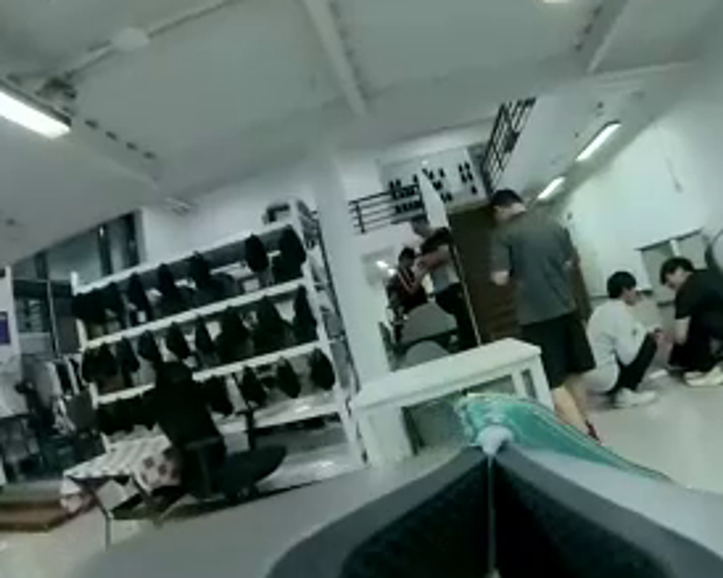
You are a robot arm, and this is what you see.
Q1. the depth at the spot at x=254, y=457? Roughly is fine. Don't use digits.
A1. eight feet

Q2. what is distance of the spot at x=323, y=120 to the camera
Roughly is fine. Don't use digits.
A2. eleven feet

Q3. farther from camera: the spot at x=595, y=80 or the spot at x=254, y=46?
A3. the spot at x=595, y=80

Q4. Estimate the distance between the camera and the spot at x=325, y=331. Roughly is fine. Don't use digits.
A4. nine feet

